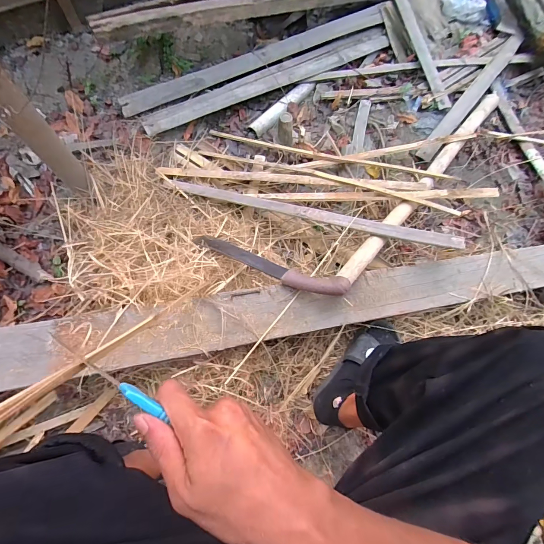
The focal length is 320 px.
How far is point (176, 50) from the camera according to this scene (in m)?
1.078

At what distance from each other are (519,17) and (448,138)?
0.598 m

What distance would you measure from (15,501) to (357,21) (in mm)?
1441

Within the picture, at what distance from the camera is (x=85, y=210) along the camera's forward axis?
0.811 metres

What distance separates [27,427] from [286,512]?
75.2 centimetres

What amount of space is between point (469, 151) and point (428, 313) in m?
0.581

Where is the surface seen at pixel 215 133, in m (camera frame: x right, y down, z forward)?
(-0.172, -0.422, 0.983)

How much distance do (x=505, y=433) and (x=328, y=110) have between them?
0.976 metres

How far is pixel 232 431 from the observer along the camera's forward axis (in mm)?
218

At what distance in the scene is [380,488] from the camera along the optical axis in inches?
14.76

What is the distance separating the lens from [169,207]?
2.765ft

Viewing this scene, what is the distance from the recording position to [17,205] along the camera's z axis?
0.855m

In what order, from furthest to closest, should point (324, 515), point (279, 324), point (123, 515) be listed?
1. point (279, 324)
2. point (123, 515)
3. point (324, 515)

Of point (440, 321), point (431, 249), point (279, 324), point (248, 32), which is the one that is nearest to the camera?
point (279, 324)

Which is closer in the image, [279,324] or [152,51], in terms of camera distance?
[279,324]

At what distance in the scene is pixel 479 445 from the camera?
0.328 metres

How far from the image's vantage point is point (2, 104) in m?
0.570

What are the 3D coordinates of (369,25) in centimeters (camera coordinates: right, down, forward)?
(33.5, -84.7, 110.7)

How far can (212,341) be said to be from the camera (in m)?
0.618

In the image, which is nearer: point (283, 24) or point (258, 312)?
point (258, 312)

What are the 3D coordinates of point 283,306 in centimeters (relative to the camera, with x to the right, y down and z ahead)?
(2.3, 7.0, 65.5)

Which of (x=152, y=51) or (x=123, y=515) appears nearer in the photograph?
(x=123, y=515)

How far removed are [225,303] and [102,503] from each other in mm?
362
